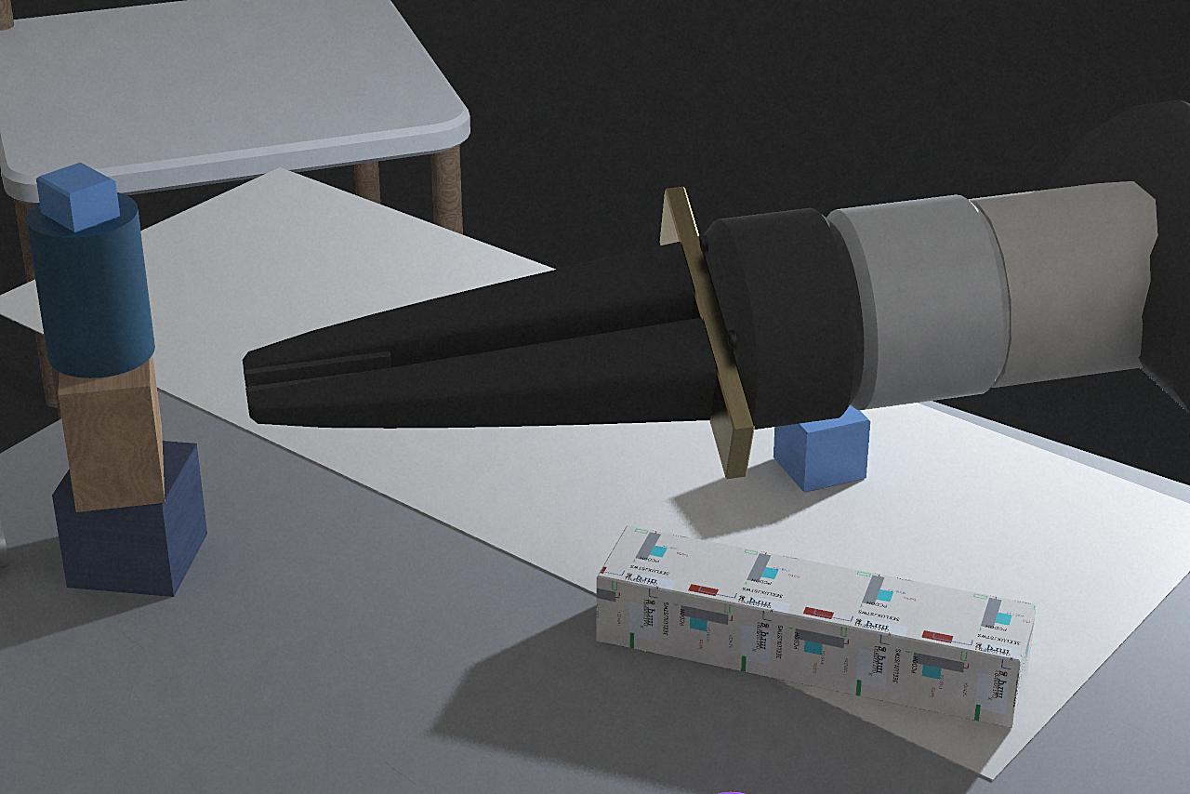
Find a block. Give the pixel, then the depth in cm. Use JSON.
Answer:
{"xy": [78, 197], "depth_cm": 92.3}

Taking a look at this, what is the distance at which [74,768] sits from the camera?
911mm

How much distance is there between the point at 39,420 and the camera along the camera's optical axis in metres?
2.418

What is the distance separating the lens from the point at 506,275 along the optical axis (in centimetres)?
130.0

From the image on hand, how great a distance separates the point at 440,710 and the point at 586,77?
95.82 inches

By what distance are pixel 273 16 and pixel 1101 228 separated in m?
1.766

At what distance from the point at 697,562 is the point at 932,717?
0.417 feet

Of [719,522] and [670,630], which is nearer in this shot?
[670,630]

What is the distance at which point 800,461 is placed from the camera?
1.087 m

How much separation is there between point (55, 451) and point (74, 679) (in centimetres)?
20.1

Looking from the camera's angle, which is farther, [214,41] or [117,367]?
[214,41]

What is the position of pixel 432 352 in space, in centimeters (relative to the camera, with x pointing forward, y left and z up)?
(57.8, 4.4, 1.2)

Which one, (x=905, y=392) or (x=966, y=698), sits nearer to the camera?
(x=905, y=392)

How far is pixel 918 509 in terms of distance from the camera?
1.079 meters

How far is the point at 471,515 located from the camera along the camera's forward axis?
107.5 centimetres

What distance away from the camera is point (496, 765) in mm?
912

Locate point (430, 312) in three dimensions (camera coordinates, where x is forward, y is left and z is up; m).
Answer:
(0.576, 0.045, 0.023)

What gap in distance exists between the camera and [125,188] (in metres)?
1.923
